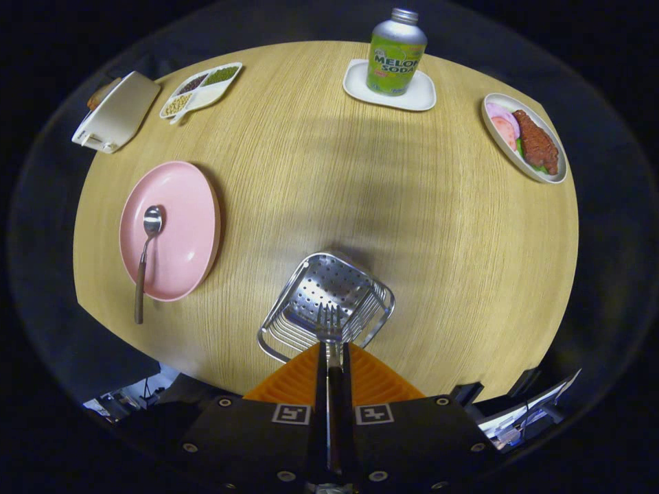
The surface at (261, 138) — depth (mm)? 258 mm
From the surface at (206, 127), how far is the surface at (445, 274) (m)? 0.412 m
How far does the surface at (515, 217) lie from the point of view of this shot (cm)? 22.8 cm
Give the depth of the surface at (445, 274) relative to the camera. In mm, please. 236 mm
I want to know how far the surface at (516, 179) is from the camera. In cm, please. 22.8 cm
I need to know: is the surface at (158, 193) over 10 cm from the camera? yep
